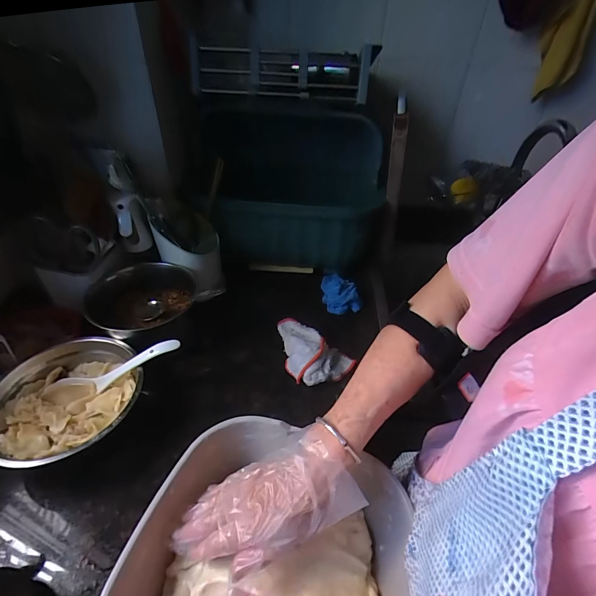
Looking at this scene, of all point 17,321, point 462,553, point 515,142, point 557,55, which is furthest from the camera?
point 515,142

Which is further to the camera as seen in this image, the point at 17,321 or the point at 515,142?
the point at 515,142

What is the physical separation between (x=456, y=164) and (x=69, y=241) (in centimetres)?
99.2

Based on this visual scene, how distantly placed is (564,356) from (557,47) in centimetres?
90.3

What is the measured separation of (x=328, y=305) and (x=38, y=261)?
0.509m

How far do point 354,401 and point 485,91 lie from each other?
3.068ft

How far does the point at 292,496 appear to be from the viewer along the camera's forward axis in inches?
11.53

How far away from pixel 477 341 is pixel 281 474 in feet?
0.668

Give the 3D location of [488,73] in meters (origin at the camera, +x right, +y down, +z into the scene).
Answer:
(0.464, -0.548, 0.828)

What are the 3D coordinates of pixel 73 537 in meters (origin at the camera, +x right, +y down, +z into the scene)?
(-0.253, 0.269, 0.382)

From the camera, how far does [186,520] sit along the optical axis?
0.337 m

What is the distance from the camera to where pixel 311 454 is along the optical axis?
1.012 feet

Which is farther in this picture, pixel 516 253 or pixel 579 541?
pixel 516 253

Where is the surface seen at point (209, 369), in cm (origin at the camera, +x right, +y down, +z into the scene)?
(-14.8, 11.9, 56.5)

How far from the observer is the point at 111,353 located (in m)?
0.524

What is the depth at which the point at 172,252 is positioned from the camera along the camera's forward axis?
2.035 feet

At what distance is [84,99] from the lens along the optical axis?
1.869ft

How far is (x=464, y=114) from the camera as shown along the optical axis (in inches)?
35.53

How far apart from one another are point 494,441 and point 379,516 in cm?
22.6

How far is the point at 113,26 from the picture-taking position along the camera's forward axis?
0.471m

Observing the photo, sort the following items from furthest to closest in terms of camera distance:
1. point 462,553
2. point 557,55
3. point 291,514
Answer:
point 557,55 → point 291,514 → point 462,553

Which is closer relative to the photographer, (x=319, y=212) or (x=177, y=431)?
(x=177, y=431)

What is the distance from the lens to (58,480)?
1.306 feet
